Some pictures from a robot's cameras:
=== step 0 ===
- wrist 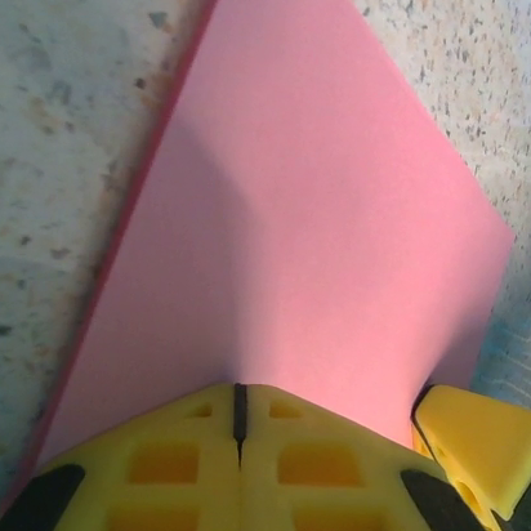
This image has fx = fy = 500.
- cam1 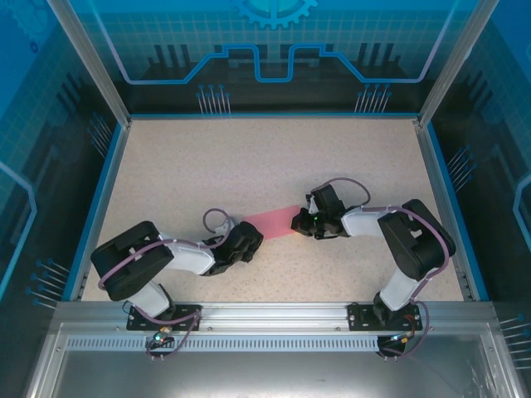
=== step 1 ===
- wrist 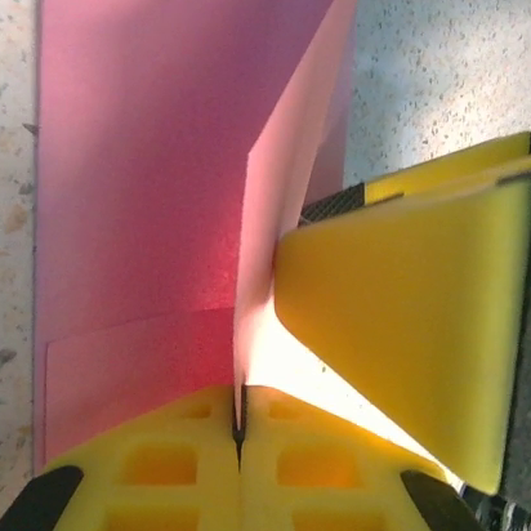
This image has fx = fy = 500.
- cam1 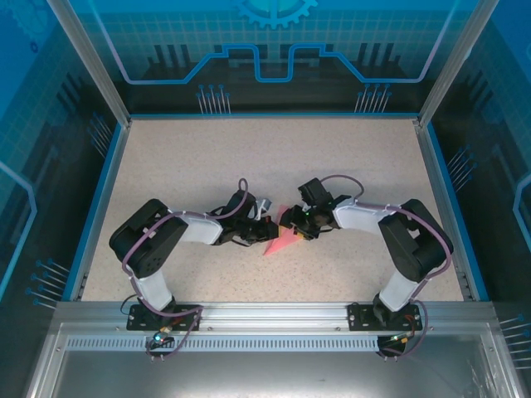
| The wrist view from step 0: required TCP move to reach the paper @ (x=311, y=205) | right 1.4 centimeters, up 3.2 centimeters, forward 2.3 centimeters |
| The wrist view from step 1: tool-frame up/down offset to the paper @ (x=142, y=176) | up 3.9 centimeters |
